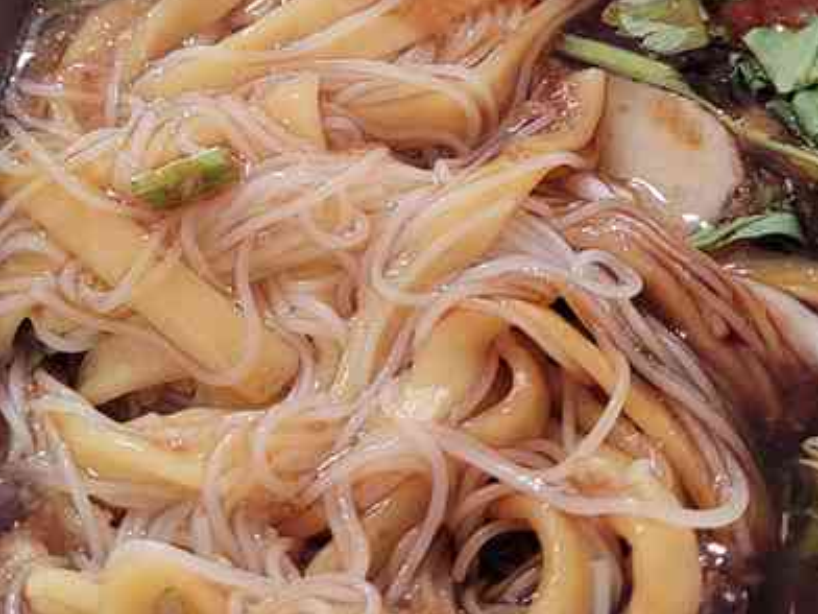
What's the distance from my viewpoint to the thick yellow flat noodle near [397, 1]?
251mm

